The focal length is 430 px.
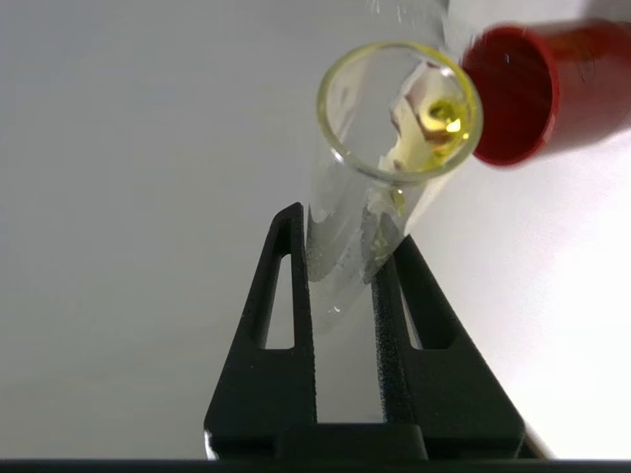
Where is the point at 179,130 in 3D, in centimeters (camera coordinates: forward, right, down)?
(37.7, -12.3, -9.6)

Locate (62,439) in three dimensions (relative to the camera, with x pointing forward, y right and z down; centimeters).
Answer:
(56.0, -34.5, 27.7)

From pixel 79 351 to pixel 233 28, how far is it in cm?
39.7

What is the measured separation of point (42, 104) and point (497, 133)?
0.342m

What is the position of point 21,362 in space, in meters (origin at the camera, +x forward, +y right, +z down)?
(0.461, -0.331, 0.143)

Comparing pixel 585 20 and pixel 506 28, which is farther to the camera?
pixel 585 20

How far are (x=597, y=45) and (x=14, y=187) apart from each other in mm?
434

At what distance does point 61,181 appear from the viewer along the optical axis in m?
0.365

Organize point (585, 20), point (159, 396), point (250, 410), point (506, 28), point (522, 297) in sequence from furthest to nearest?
point (159, 396) > point (522, 297) > point (585, 20) > point (506, 28) > point (250, 410)

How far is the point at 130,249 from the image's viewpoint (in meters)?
0.431

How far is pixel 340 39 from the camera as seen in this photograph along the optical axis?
0.384m

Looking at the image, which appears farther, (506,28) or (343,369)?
(343,369)

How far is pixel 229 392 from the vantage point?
0.075 meters

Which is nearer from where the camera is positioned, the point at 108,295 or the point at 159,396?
the point at 108,295

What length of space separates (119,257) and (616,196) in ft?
1.422

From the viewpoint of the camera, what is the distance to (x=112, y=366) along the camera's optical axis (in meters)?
0.518

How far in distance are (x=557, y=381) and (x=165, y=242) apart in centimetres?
39.8

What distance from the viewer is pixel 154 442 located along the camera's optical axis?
649mm

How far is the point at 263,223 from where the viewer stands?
47.8 cm

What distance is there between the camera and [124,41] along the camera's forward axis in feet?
1.047

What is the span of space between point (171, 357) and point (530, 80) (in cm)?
49.9

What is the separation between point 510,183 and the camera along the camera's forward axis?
38.0cm

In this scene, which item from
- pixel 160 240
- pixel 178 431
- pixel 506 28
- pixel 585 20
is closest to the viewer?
pixel 506 28
